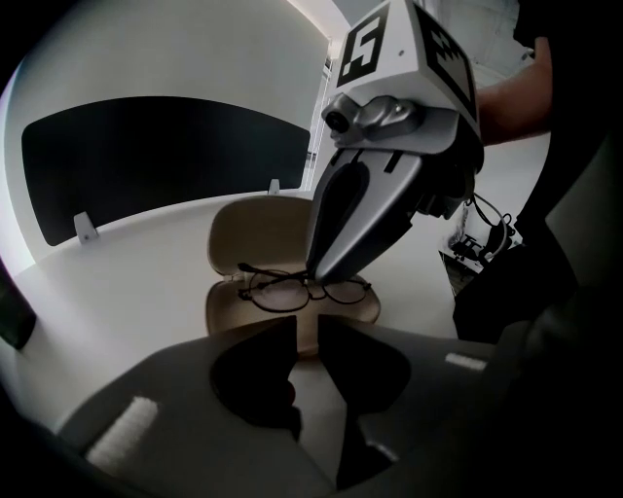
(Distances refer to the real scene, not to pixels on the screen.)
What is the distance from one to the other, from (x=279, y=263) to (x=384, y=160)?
0.433ft

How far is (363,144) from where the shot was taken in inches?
3.92

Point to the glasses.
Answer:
(277, 291)

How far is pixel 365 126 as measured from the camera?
0.086 metres

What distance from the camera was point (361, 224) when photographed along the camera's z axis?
0.087 meters

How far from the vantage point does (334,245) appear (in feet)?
0.329

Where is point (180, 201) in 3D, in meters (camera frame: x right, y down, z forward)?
(-0.318, -0.111, 0.285)

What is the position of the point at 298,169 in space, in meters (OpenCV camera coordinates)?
(-0.047, -0.318, 0.562)

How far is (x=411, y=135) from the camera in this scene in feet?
0.211

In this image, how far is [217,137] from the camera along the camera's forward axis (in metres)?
0.274

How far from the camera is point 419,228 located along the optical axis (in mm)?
639

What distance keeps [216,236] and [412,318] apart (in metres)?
0.255

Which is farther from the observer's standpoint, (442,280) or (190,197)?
(190,197)

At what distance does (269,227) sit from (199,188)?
0.323 m

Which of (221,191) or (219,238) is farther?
(221,191)

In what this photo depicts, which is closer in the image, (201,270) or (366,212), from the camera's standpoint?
(366,212)

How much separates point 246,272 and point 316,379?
11.9cm

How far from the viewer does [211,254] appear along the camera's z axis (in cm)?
11.6
